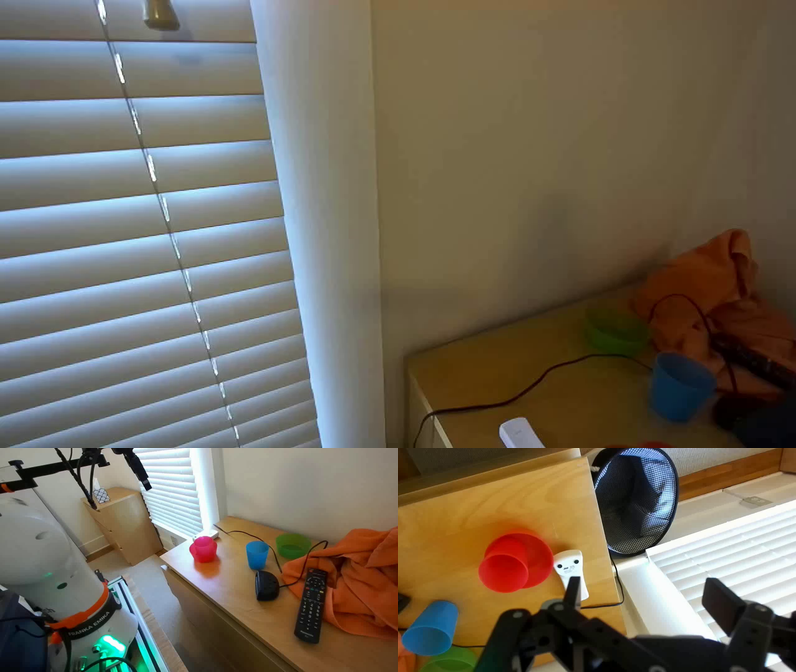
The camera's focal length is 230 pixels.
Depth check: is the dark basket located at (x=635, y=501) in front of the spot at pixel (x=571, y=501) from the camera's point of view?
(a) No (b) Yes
a
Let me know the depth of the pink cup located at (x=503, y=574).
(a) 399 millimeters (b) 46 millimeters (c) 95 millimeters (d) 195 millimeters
a
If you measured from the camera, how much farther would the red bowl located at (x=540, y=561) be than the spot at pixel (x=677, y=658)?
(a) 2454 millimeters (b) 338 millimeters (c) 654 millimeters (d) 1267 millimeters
b
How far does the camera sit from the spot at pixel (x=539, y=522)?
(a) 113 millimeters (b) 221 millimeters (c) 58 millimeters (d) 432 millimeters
d
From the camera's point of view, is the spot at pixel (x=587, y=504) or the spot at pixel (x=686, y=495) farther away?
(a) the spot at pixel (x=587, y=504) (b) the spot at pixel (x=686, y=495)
b
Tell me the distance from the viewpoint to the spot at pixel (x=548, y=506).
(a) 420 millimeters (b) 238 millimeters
a
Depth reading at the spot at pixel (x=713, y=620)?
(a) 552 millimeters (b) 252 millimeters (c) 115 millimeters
a
